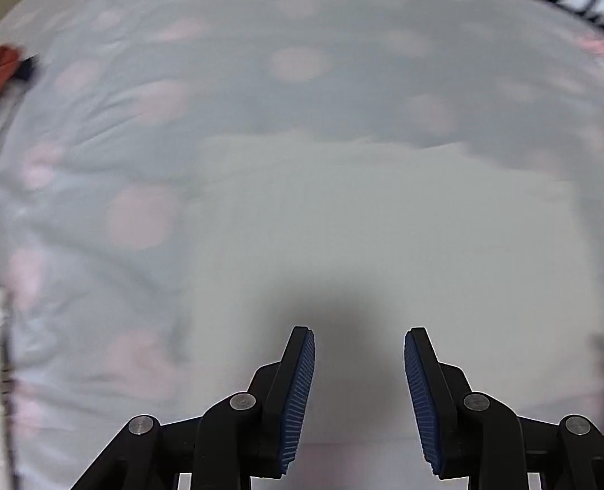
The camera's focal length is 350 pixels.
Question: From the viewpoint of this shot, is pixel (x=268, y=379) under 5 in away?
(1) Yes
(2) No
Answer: (1)

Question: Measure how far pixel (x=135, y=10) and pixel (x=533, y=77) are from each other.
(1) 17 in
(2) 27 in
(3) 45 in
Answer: (2)

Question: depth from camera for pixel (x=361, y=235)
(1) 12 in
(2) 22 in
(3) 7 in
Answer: (1)

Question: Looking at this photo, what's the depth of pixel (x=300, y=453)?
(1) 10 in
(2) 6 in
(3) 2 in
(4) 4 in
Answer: (1)

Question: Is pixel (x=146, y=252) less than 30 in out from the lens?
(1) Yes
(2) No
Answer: (1)

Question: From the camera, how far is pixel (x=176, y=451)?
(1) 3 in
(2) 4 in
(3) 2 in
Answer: (1)

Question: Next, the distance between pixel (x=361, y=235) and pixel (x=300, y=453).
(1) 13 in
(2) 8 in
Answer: (2)

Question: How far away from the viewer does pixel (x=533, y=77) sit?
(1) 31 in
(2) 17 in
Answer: (2)

